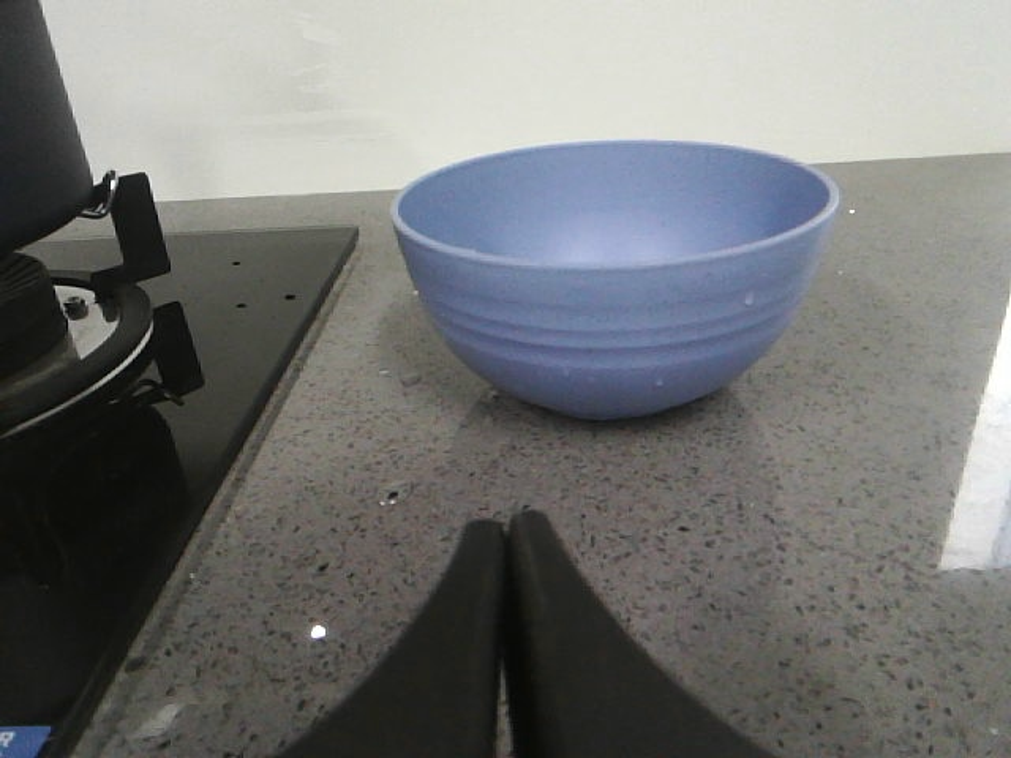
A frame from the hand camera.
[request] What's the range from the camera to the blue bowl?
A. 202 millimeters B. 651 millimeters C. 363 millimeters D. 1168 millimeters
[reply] A
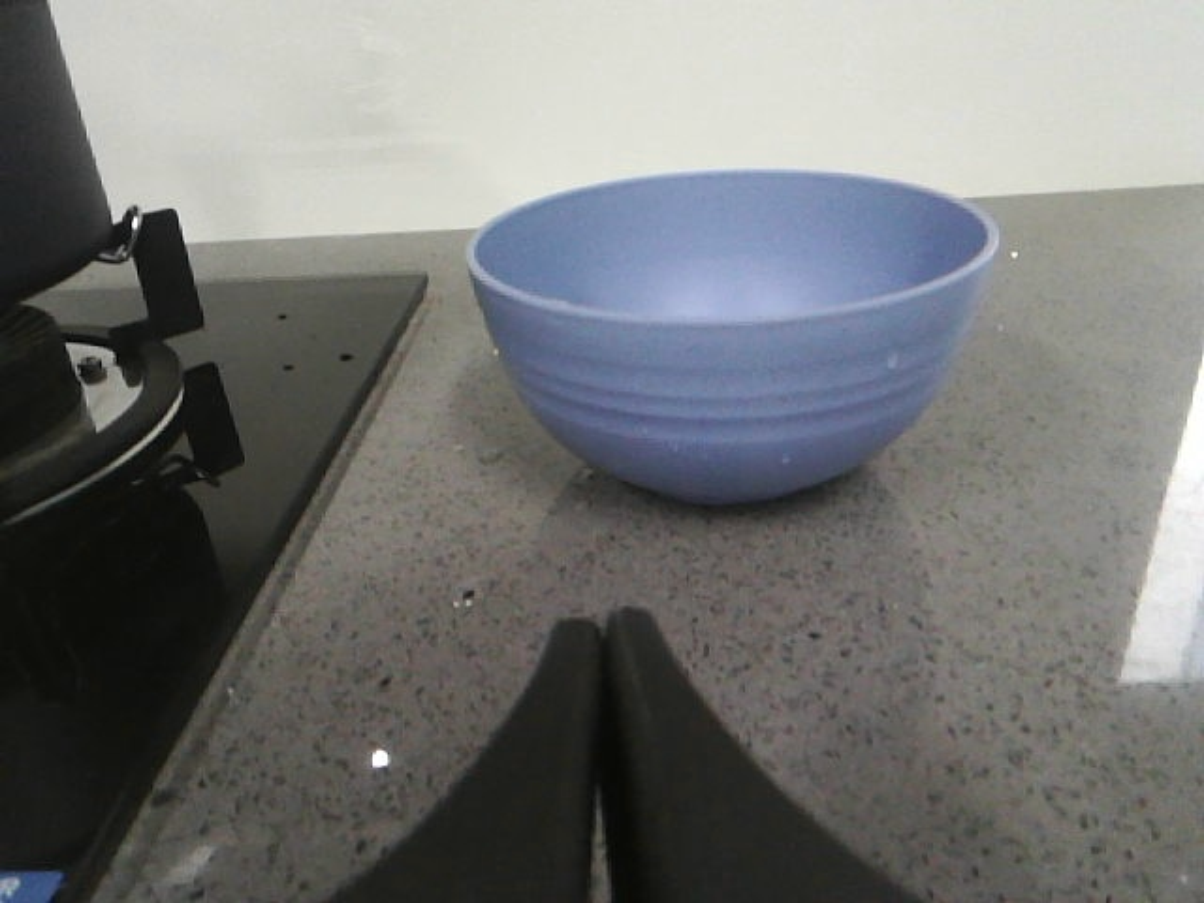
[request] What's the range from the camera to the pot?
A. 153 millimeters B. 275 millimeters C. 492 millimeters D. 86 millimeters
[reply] B
